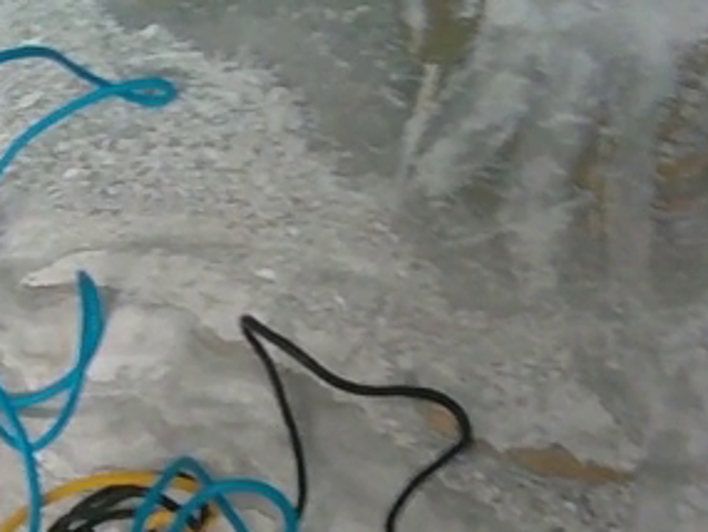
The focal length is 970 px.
Input: Depth of the spot at pixel x=517, y=259 from the viewer?
(a) 17.2 cm (b) 26.5 cm (c) 40.9 cm
Output: (a) 17.2 cm
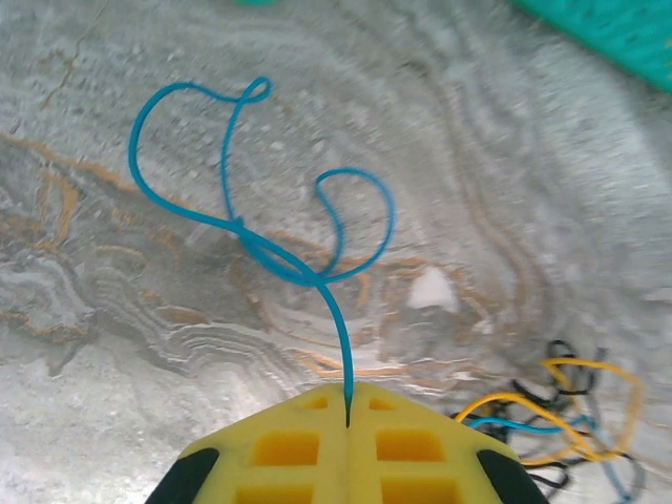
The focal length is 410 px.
Input: Depth of the spot at pixel x=211, y=198 from the viewer?
(a) 46.4 cm (b) 14.5 cm (c) 21.3 cm (d) 31.4 cm
Output: (b) 14.5 cm
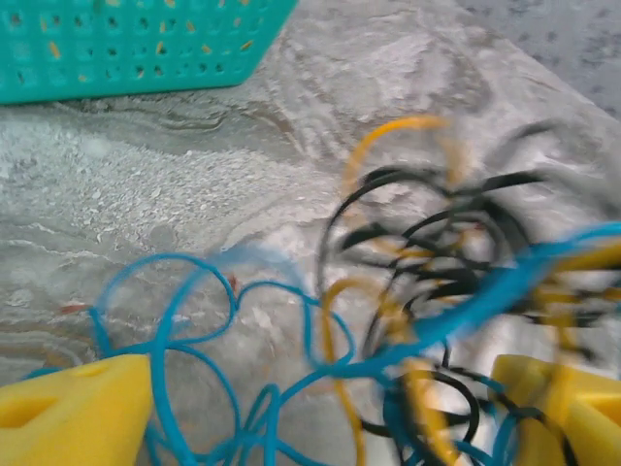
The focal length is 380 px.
Input: Depth of the spot at pixel x=136, y=449 from the viewer?
(a) 73.7 cm (b) 8.8 cm (c) 36.3 cm (d) 17.9 cm
Output: (b) 8.8 cm
